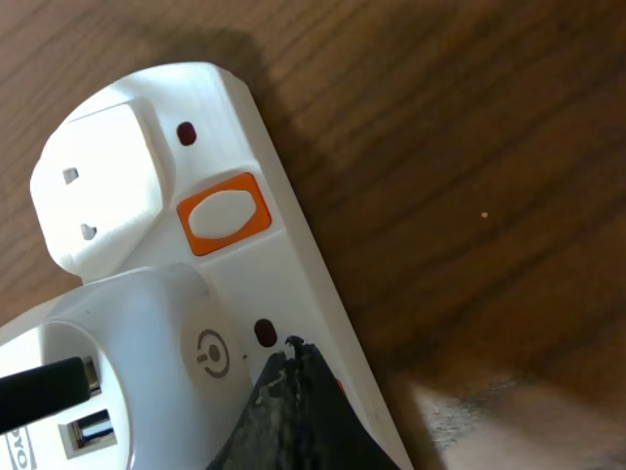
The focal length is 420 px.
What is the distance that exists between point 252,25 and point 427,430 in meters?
0.125

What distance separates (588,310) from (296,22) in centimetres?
10.5

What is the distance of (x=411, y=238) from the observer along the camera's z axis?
0.112 meters

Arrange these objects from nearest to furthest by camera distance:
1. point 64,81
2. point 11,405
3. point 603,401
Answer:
1. point 11,405
2. point 603,401
3. point 64,81

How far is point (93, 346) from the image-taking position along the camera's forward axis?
7.4 centimetres

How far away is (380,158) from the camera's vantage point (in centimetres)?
11.4

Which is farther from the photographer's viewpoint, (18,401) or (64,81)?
(64,81)

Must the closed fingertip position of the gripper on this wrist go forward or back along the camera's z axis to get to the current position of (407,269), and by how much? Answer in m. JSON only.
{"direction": "forward", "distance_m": 0.018}

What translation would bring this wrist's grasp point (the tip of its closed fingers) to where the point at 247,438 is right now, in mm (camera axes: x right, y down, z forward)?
(-1, -5, -33)

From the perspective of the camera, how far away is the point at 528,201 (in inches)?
4.03

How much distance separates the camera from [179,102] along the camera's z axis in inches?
4.29

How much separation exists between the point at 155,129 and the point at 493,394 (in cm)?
10.7

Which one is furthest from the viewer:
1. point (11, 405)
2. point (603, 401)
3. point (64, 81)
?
point (64, 81)

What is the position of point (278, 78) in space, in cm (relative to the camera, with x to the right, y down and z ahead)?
(-1.0, -4.6, 12.5)

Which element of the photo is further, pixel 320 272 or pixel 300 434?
pixel 320 272

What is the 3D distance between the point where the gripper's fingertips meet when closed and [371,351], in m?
0.032

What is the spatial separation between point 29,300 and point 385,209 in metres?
0.153

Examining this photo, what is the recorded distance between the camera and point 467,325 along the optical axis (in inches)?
4.22

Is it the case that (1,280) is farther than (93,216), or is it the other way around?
(1,280)

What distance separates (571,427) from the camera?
0.328 feet

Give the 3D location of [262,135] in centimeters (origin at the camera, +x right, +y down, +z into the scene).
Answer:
(-1.4, -2.8, 11.9)

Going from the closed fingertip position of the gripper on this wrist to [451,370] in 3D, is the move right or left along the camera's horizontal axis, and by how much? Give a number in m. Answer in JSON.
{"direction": "right", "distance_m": 0.043}

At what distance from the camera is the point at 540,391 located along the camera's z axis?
0.102 meters

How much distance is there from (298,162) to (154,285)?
0.193ft

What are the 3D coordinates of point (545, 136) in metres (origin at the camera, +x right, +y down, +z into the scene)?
(0.053, -0.023, 0.101)

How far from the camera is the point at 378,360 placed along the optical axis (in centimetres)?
11.5

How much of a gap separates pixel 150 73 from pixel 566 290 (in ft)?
0.382
